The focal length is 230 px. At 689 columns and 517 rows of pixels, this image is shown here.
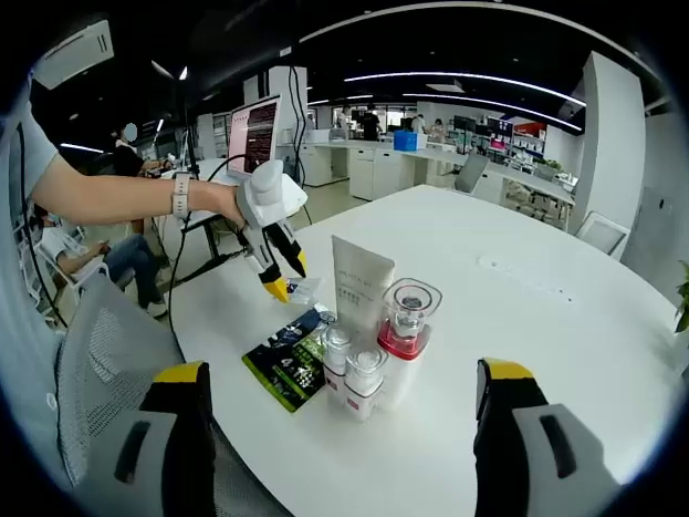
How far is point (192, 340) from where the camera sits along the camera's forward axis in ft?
0.986

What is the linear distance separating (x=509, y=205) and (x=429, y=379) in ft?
13.380

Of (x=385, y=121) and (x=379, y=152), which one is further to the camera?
(x=385, y=121)

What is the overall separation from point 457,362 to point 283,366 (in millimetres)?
235

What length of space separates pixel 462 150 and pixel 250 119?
4854 millimetres

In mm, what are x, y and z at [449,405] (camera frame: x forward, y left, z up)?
(218, -126, -176)

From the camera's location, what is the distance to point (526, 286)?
39.7 centimetres

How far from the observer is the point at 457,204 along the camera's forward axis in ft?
2.771

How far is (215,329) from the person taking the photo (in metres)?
0.326

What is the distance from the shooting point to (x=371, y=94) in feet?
15.160

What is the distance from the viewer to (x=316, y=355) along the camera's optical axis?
29.1cm

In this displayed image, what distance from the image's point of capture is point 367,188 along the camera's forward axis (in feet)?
9.761

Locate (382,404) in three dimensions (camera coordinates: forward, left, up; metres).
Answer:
(0.215, -0.041, -0.158)

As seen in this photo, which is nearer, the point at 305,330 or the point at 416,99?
the point at 305,330

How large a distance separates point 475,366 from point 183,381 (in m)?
0.327

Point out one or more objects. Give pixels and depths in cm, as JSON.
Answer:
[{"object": "upright bottles", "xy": [374, 343], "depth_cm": 17.7}]

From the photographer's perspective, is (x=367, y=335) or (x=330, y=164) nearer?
(x=367, y=335)

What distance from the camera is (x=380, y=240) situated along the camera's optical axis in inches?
22.64
